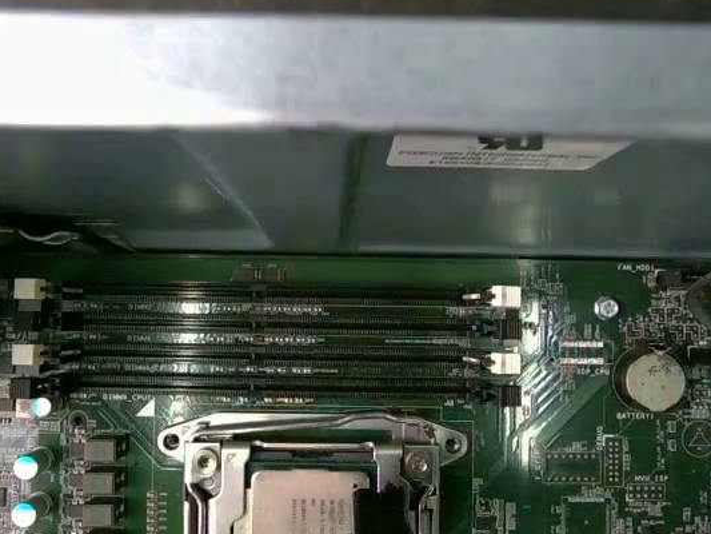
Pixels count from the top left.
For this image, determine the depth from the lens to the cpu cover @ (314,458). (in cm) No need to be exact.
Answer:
17 centimeters
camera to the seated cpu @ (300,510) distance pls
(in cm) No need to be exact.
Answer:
16 centimeters
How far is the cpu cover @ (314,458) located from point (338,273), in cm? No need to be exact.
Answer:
6 centimeters
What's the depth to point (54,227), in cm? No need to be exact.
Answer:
15 centimeters
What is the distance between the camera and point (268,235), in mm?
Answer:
150 millimeters
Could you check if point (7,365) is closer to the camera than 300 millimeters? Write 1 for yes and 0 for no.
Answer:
1
